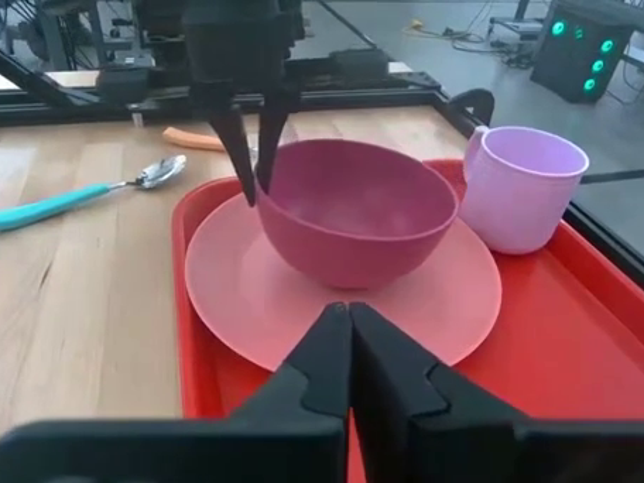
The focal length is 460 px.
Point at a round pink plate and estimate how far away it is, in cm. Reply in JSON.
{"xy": [257, 301], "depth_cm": 34.8}
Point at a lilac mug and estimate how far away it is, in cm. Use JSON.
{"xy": [527, 202], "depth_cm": 36.4}
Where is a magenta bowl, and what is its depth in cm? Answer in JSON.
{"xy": [358, 206], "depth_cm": 39.1}
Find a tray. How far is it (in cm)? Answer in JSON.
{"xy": [586, 355], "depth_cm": 32.6}
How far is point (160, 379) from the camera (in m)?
0.294
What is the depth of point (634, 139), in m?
2.781
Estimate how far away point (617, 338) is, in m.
0.340
